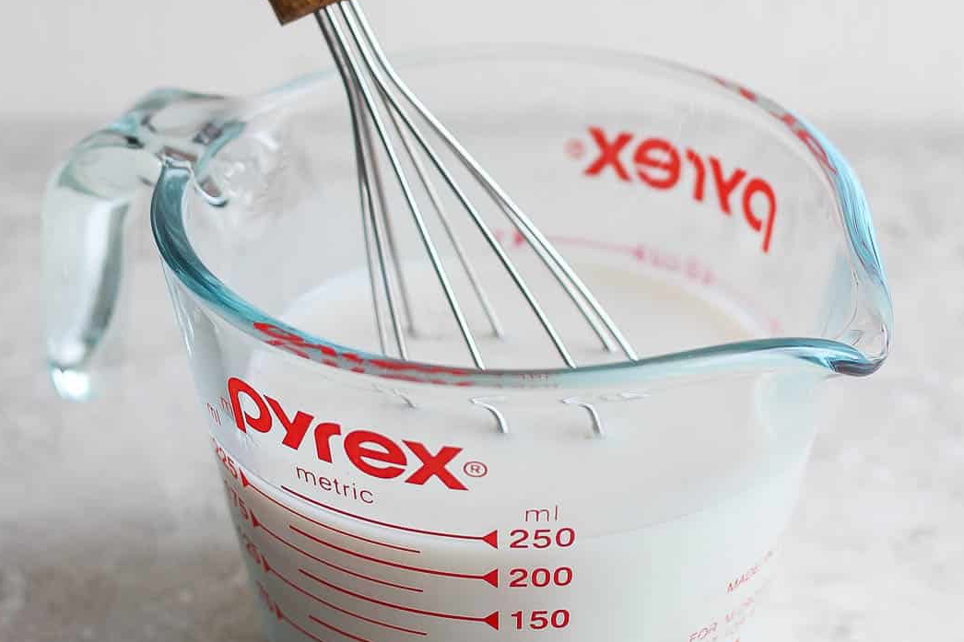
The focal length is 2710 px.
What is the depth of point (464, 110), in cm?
46.9
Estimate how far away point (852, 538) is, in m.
0.477
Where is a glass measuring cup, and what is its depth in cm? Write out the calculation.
Position in the image: (502, 468)
Edges: (44, 249), (793, 481)
Apparent size = sqrt((793 - 44)^2 + (481 - 249)^2) = 784 px
Actual size ≈ 11.5 cm
Depth = focal length * actual size / apparent size = 2710 * 11.5 / 784 = 39.8 cm
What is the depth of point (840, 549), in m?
0.474
